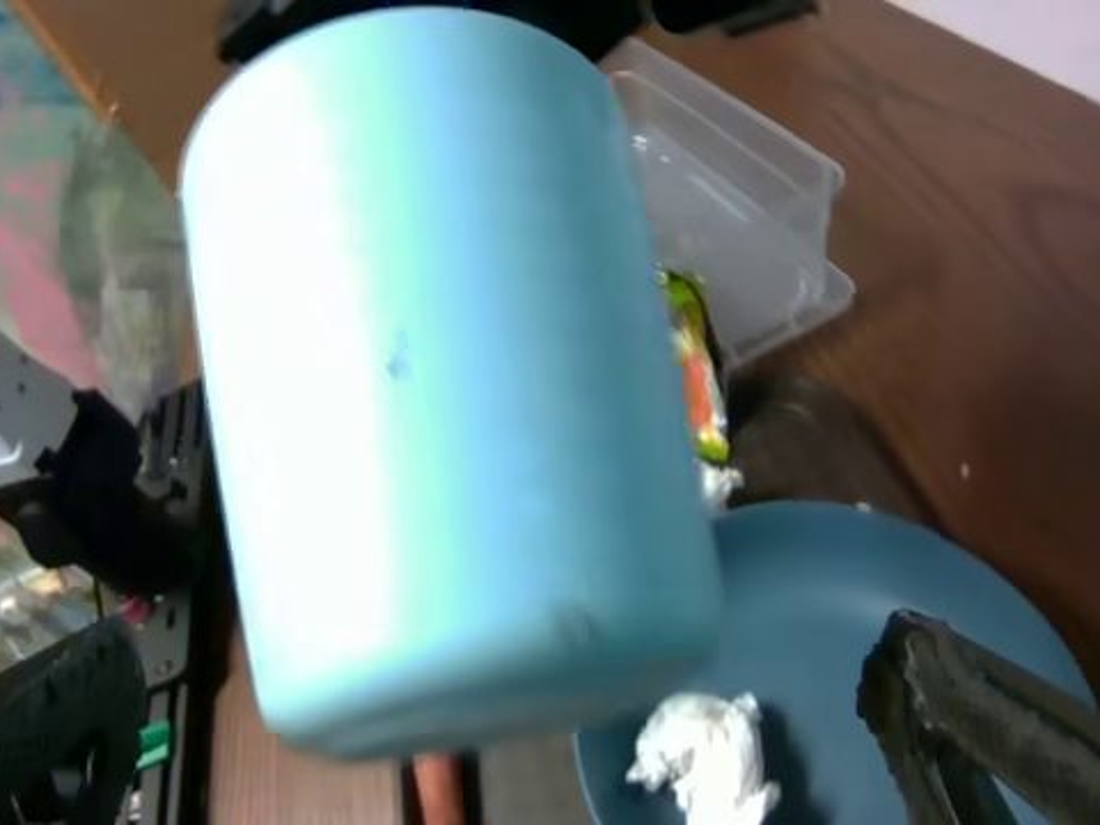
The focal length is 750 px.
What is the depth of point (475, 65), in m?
0.10
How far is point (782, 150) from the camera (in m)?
0.49
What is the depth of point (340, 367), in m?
0.09
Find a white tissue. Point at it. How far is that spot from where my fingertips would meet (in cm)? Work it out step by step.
Where the fingertips would meet: at (491, 682), depth ≈ 9.5 cm
White tissue: at (700, 755), depth ≈ 32.4 cm
Forward = object depth - fingertip depth = 32.4 - 9.5 = 22.9 cm
Right of the fingertips ≈ 9.1 cm
Down from the fingertips ≈ 11.6 cm
Straight-line distance = √(forward² + right² + down²) = √(22.9² + 9.1² + 11.6²) = 27.2 cm
